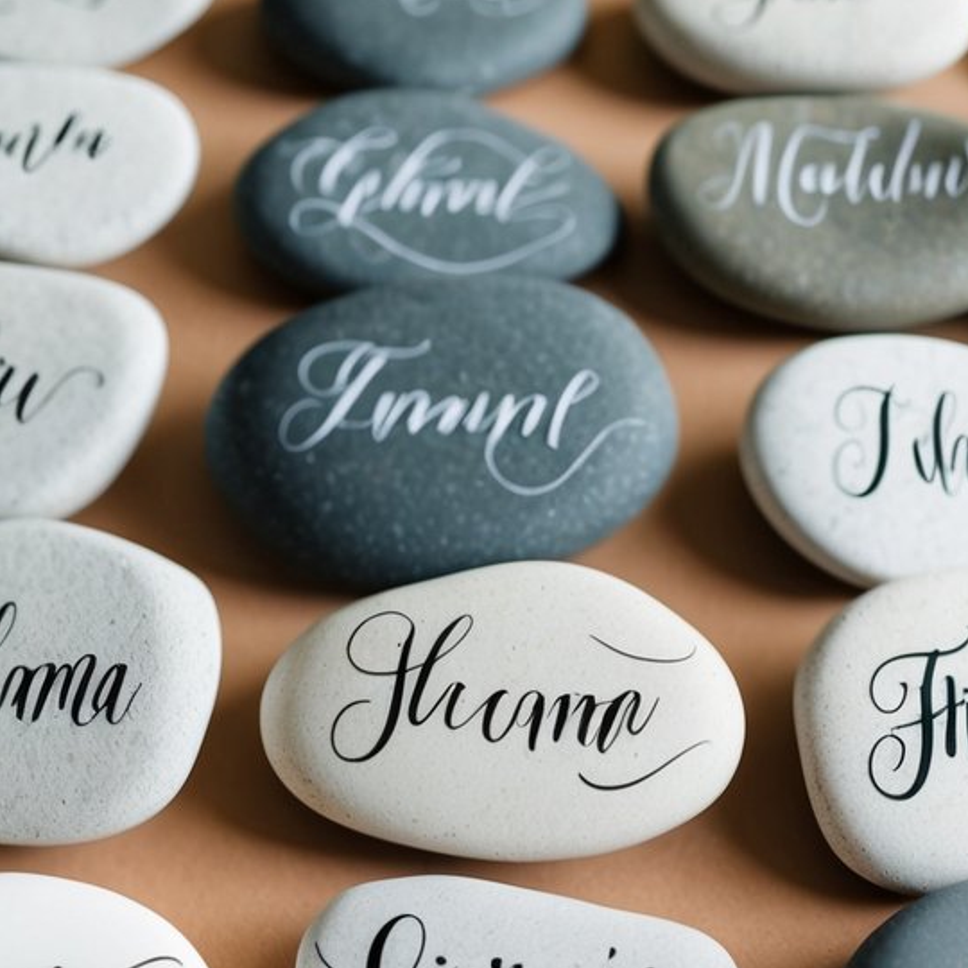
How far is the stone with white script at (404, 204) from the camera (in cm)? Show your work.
Edges: (237, 214), (615, 197)
Physical span ≈ 7.3 cm
Span in pixels = √((615 − 237)² + (214 − 197)²) = 378 px
Focal length ≈ 2720 px
Distance = focal length × physical span ÷ span in pixels = 2720 × 7.3 ÷ 378 = 52.5 cm
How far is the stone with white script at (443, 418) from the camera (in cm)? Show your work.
Edges: (209, 471), (672, 388)
Physical span ≈ 8.4 cm
Span in pixels = √((672 − 209)² + (471 − 388)²) = 470 px
Distance = focal length × physical span ÷ span in pixels = 2720 × 8.4 ÷ 470 = 48.6 cm
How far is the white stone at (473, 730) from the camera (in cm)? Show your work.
Edges: (261, 718), (746, 721)
Physical span ≈ 8.0 cm
Span in pixels = √((746 − 261)² + (721 − 718)²) = 485 px
Distance = focal length × physical span ÷ span in pixels = 2720 × 8.0 ÷ 485 = 44.9 cm
